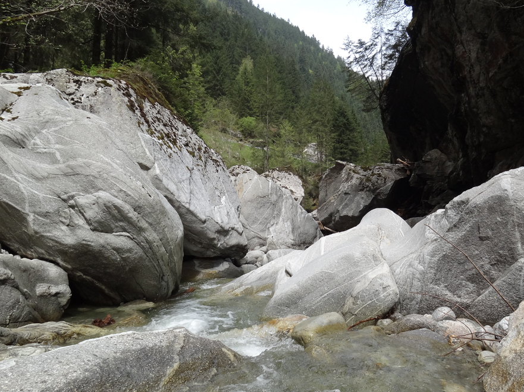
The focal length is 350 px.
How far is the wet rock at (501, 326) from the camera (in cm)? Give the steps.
Endpoints: (502, 318), (502, 337)
True size ≈ 25.7 cm
Apparent size = 337 - 318 = 19 px
Distance = focal length · true size / apparent size = 350 · 25.7 / 19 = 473.4 cm
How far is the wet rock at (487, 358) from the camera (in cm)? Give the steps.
Endpoints: (477, 357), (495, 357)
True size ≈ 21.7 cm
Apparent size = 495 - 477 = 18 px
Distance = focal length · true size / apparent size = 350 · 21.7 / 18 = 421.9 cm
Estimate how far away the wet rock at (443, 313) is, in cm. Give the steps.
Endpoints: (431, 315), (454, 313)
True size ≈ 37.0 cm
Apparent size = √((454 - 431)² + (315 - 313)²) = 23 px
Distance = focal length · true size / apparent size = 350 · 37.0 / 23 = 563.0 cm
